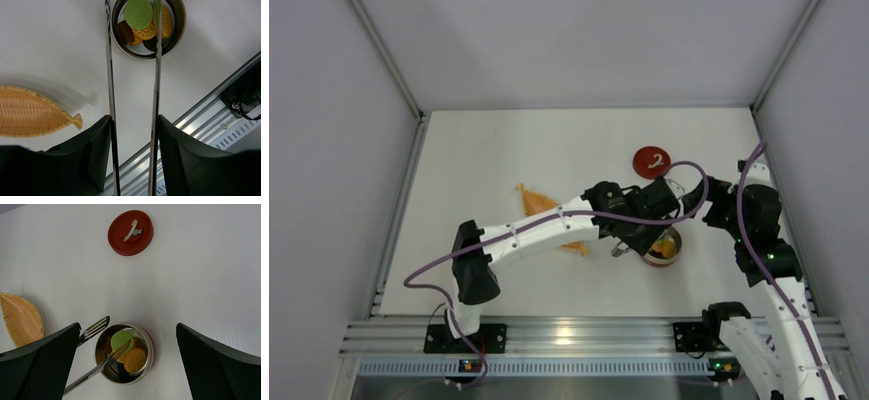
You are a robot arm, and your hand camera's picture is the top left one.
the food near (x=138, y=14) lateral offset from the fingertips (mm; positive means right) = +7
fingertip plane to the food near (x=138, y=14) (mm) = 161
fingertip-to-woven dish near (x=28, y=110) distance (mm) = 278
